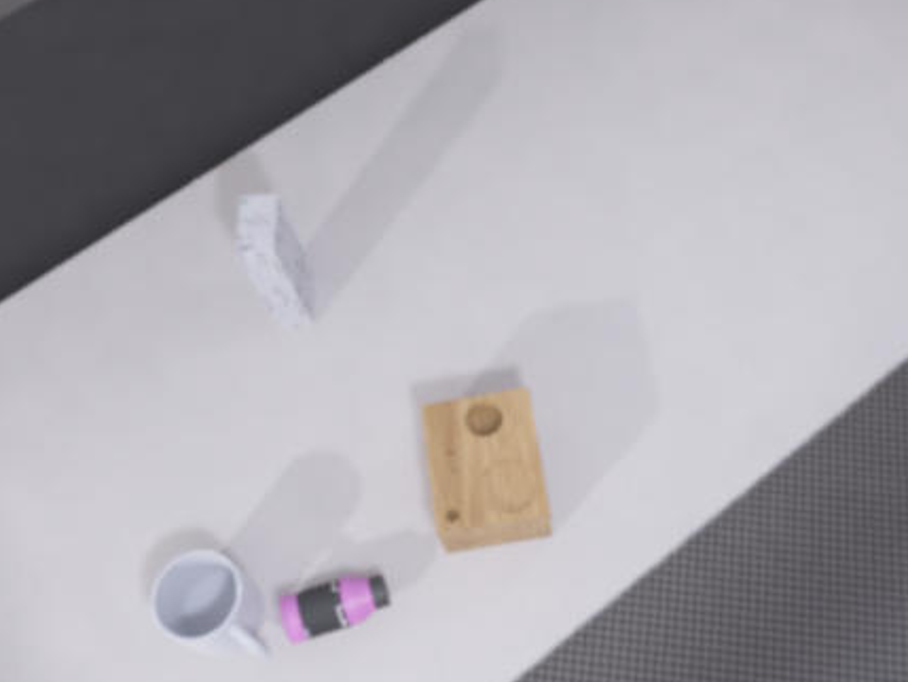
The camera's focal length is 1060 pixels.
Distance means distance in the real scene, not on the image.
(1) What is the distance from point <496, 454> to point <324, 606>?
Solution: 20 centimetres
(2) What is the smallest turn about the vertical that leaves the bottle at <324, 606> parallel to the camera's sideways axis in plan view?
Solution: 15°
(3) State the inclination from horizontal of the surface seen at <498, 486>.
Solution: 0°
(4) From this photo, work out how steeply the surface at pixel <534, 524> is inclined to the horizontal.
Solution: 88°
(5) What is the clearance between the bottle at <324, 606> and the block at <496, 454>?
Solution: 6 centimetres
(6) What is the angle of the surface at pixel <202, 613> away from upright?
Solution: 90°
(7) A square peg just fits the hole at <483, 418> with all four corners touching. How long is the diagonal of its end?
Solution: 3 centimetres
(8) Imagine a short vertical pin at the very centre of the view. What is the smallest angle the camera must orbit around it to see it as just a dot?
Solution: 25°
